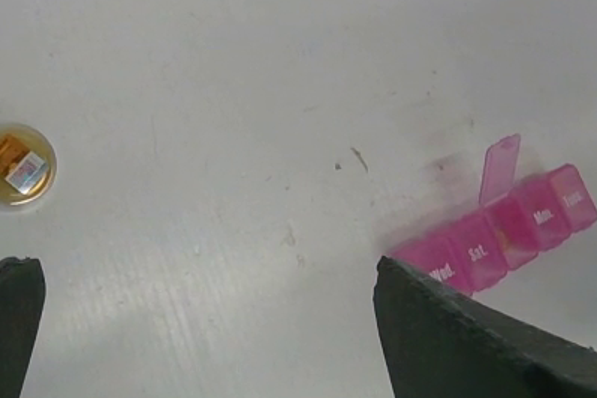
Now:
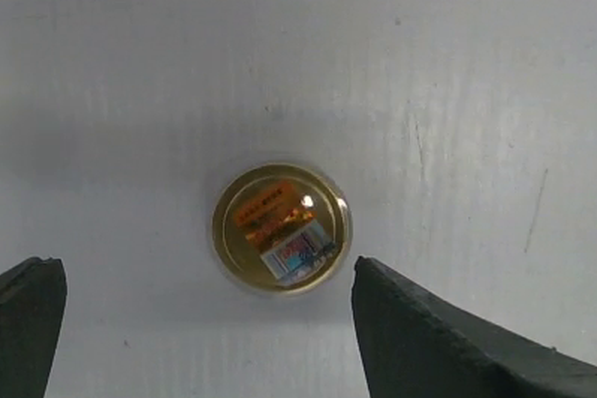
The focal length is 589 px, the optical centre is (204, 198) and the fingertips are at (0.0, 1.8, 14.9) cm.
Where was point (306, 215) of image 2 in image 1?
[26, 149]
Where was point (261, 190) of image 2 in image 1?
out of view
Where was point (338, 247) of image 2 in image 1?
[50, 165]
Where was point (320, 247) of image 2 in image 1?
[39, 166]
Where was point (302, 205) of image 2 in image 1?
[24, 145]
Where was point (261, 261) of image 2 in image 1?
[6, 182]
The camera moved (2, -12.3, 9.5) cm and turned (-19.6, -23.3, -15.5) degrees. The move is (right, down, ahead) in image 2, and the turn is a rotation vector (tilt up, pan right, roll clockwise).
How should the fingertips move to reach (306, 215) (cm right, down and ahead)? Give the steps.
Match in image 1: (26, 149)
Lens distortion: small
Without the rotation = (26, 149) rotated by (19.6, 23.3, 15.5) degrees = (315, -81)
Parallax in y = -81 - 215 = -296 px
Pixels from centre = -81 - 198 = -279 px
Depth = (focal length · move down - pixels from centre · move ahead) / parallax = (589 · (-12.3) - (-279) · 9.5) / (-296) = (-7244.7 - (-2650.5)) / (-296) = -4594.2 / (-296) = 15.5 cm
Right of the camera = (x - centre x) · depth / focal length = (306 - 204) · 15.5 / 589 = 2.7 cm
Down from the camera = (y - centre y) · depth / focal length = (215 - 198) · 15.5 / 589 = 0.4 cm
Offset = (right, down, depth) - fingertips = (2.7, 0.4, 15.5) - (0.0, 1.8, 14.9) = (2.7, -1.4, 0.6) cm
Would closing now pinch that exact spot? maybe
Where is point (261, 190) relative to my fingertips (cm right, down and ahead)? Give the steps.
Match in image 1: out of view, so can't triangulate
Estimated depth ≈ 15.6 cm
Right of the camera = (x - centre x) · depth / focal length = (261 - 204) · 15.6 / 589 = 1.5 cm
Down from the camera = (y - centre y) · depth / focal length = (190 - 198) · 15.6 / 589 = -0.2 cm
Offset = (right, down, depth) - fingertips = (1.5, -0.2, 15.6) - (0.0, 1.8, 14.9) = (1.5, -2.0, 0.7) cm
Would closing now pinch that exact spot? no
